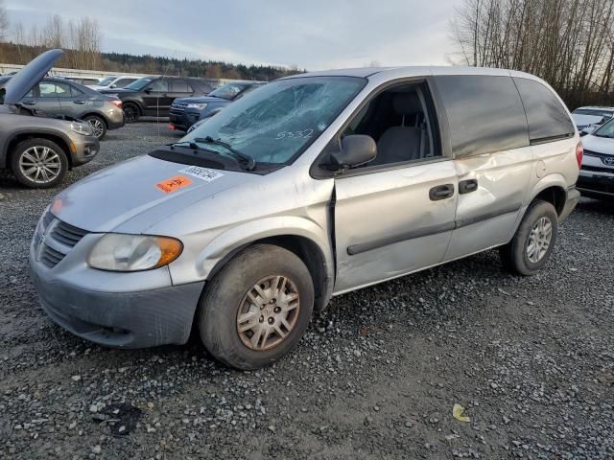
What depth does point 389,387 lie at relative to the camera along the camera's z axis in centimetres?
276

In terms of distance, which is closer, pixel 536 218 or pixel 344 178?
pixel 344 178

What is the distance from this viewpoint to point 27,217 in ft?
18.8

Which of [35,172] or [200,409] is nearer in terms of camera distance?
[200,409]

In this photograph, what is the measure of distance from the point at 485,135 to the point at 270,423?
2.66 metres

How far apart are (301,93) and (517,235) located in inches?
90.3

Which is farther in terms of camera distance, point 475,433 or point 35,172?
point 35,172

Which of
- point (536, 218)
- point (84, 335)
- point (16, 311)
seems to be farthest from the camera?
point (536, 218)

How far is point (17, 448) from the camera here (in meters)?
2.16

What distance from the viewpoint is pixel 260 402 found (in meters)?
2.57

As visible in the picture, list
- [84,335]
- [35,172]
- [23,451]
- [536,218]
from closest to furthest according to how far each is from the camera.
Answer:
[23,451] < [84,335] < [536,218] < [35,172]

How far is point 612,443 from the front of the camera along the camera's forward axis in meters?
2.39

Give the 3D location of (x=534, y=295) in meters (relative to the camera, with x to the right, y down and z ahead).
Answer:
(1.95, 0.56, 4.13)

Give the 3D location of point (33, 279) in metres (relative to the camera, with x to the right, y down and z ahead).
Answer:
(-1.60, 0.29, 2.83)

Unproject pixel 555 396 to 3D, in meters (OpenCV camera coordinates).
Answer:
(1.42, 0.95, 2.75)

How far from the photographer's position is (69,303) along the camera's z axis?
2.51m

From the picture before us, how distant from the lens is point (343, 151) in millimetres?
2859

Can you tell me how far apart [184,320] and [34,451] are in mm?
862

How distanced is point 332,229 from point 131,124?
16.9m

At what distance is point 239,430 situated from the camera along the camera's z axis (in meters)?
2.36

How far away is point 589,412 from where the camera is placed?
262cm

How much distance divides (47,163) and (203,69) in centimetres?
2626

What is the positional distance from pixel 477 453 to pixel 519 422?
0.38 m
